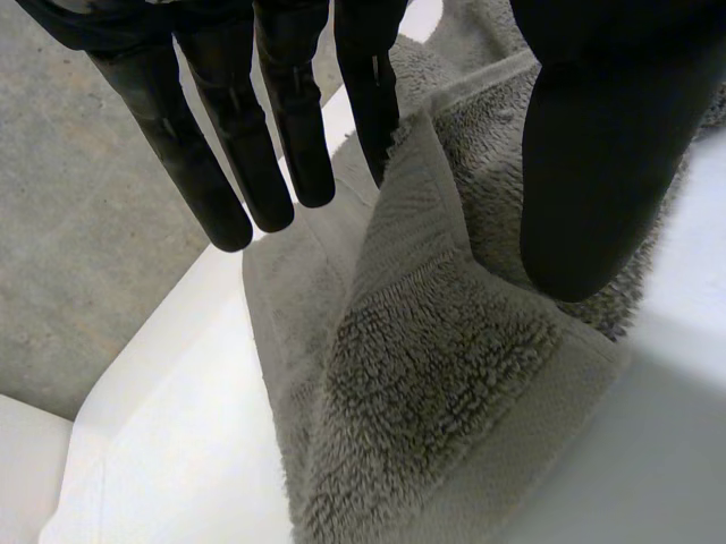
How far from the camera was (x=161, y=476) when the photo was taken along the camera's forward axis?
286 millimetres

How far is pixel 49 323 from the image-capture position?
0.45m

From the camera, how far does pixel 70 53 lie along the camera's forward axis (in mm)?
401

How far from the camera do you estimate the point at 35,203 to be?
1.376 feet

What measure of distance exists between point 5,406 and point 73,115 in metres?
0.28

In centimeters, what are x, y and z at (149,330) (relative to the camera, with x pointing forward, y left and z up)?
(46.7, 22.6, -5.8)

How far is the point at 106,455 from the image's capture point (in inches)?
14.05

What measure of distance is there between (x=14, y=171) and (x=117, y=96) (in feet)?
0.38

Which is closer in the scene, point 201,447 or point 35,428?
point 201,447

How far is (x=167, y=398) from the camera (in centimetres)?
34.4

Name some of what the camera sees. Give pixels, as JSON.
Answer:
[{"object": "towel", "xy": [454, 375]}]

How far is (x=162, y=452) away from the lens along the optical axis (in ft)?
0.99

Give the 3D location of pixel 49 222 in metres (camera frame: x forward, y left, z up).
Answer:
(0.428, 0.305, 0.052)

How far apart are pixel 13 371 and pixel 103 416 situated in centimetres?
12.5

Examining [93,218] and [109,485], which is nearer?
[109,485]

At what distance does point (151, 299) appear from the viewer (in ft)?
1.61

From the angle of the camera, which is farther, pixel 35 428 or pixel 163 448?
pixel 35 428

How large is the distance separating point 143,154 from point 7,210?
0.13 metres
